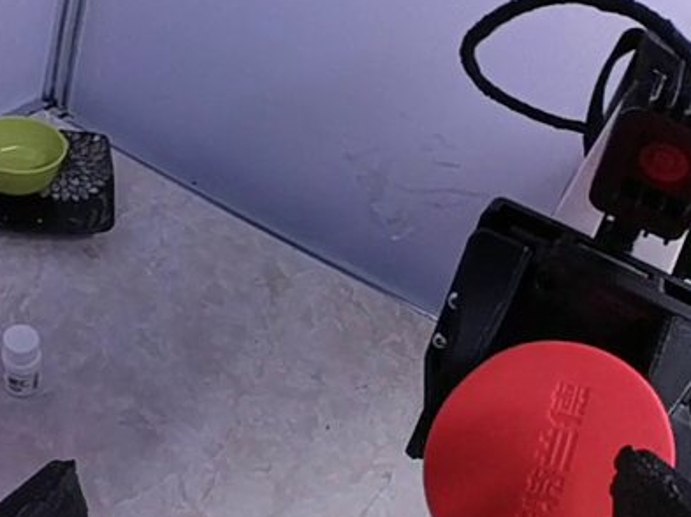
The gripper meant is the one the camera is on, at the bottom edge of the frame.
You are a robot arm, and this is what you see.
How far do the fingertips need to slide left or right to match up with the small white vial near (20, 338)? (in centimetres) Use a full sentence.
The lateral move that lines the hand up with the small white vial near (20, 338) is 25.0 centimetres to the left.
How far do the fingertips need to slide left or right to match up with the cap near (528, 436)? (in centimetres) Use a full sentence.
The lateral move that lines the hand up with the cap near (528, 436) is 3.6 centimetres to the right.
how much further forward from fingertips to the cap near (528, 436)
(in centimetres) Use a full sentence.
The fingertips would come level with the cap near (528, 436) after a forward move of 1.7 centimetres.
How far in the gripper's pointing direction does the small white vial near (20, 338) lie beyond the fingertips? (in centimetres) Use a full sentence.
Measured along the approach axis, the fingertips are short of the small white vial near (20, 338) by 27.5 centimetres.
